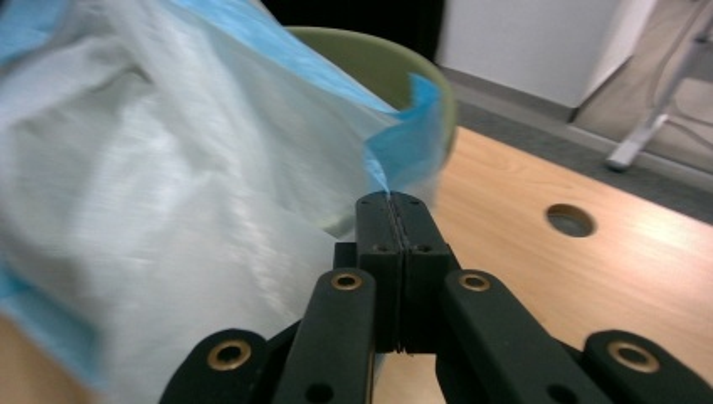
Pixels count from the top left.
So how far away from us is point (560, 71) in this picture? 158 centimetres
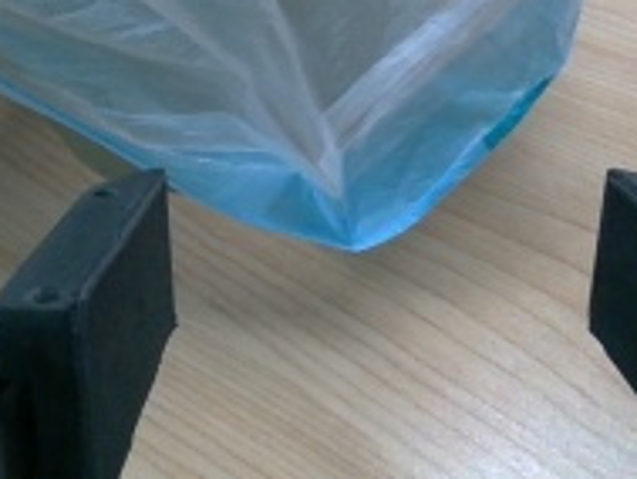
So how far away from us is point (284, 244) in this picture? 23 centimetres
